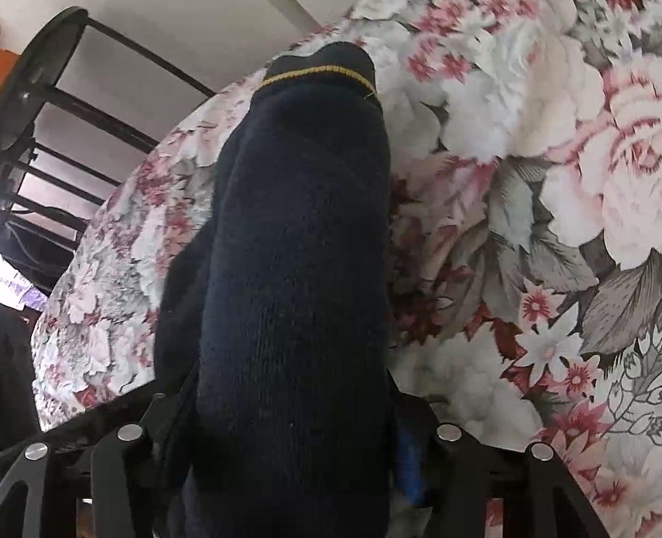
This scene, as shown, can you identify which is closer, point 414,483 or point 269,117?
point 414,483

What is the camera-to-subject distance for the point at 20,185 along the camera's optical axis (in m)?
0.737

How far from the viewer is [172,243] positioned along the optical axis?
269 millimetres

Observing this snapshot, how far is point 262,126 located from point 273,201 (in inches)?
1.38

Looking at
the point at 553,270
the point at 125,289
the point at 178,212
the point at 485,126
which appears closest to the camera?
the point at 553,270

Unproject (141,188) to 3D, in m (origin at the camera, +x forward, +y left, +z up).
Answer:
(0.349, 0.224, 0.099)

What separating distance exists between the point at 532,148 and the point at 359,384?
0.124 m

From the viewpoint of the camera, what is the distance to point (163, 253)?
0.881ft

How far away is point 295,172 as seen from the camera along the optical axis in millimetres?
113

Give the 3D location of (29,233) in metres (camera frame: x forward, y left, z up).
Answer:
(0.862, 1.101, 0.147)

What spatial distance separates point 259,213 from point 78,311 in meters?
0.443

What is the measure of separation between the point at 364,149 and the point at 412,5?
0.136 m

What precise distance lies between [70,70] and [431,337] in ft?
3.182

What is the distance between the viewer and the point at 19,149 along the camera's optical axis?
538 millimetres

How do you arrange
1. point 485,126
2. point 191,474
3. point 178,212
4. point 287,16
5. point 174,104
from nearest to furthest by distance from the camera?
point 191,474, point 485,126, point 178,212, point 287,16, point 174,104

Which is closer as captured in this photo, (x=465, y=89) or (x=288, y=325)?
(x=288, y=325)

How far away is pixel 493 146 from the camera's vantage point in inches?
5.07

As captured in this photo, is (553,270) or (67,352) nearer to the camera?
(553,270)

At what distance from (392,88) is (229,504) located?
0.652 ft

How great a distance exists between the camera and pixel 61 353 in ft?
1.260

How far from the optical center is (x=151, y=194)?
0.334m

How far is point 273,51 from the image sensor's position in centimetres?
63.9

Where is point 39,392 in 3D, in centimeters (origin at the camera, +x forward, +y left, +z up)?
(38.2, 49.4, -21.3)
